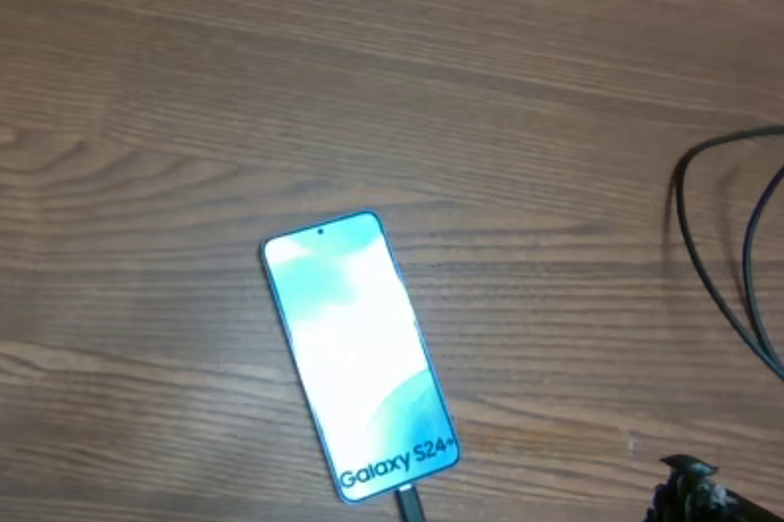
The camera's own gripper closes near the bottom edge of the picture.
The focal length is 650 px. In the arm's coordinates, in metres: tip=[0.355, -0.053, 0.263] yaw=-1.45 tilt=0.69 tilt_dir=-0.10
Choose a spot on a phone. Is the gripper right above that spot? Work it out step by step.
Phone: pixel (355, 341)
Where the gripper would land: (211, 446)
Offset right in the picture: about 0.080 m
Offset up in the picture: about 0.060 m
Picture right, in the arm's axes = (cos(yaw), sin(yaw)) = (cos(-1.45), sin(-1.45)) = (0.121, -0.993)
Picture up, in the arm's axes = (-sin(yaw), cos(yaw)) = (0.993, 0.121)
Move = offset right * picture right + offset up * picture up = 0.080 * (0.121, -0.993) + 0.060 * (0.993, 0.121) = (0.069, -0.072) m
New position = tip + move = (0.355, -0.053) + (0.069, -0.072) = (0.424, -0.125) m
Distance to move = sqrt(0.069^2 + (-0.072)^2) = 0.100 m
Lined up (within 0.02 m)? 0.100 >= 0.02, so no
